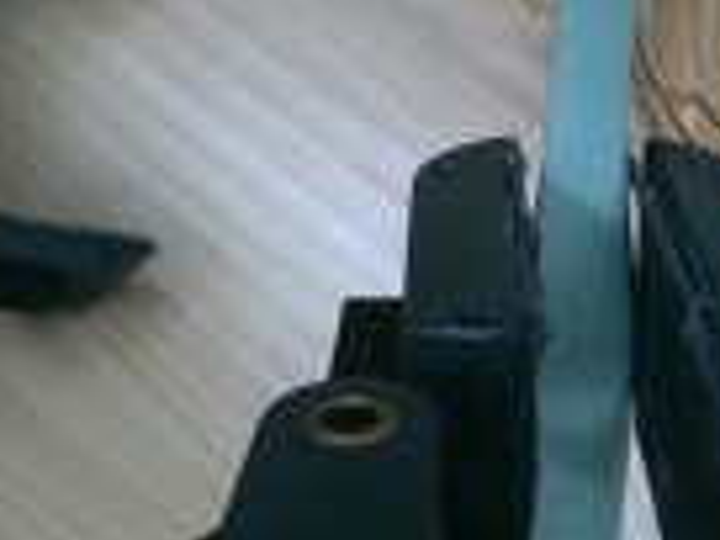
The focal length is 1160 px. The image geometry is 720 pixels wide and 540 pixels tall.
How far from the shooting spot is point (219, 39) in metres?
0.28

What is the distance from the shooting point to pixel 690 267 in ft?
0.28

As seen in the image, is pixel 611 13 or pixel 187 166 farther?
pixel 187 166

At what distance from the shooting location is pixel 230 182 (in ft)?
0.88

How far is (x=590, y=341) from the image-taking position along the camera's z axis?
102 millimetres

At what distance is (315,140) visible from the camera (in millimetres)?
267

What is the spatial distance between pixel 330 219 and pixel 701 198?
0.17 metres

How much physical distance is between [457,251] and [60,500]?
0.579 feet

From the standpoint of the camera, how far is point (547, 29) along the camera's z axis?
26.5cm

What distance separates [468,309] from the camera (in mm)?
80

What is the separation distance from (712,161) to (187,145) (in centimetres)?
18.8

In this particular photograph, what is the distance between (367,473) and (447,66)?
0.21 meters

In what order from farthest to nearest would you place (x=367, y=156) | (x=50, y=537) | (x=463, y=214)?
(x=367, y=156) > (x=50, y=537) > (x=463, y=214)

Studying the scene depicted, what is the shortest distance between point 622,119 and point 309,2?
19.0cm

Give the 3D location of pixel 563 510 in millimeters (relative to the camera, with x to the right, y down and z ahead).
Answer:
(19, 22, 105)

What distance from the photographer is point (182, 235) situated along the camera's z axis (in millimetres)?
265

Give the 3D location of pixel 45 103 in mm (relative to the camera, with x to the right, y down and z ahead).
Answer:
(-76, -41, 287)

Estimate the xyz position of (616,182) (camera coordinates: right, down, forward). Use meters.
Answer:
(0.024, -0.008, 0.104)

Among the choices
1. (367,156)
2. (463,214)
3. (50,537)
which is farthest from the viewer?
(367,156)

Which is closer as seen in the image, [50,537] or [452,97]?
[50,537]

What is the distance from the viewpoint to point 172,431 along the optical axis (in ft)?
0.81

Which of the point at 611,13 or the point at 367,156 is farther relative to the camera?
the point at 367,156

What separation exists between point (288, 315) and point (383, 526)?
189 mm
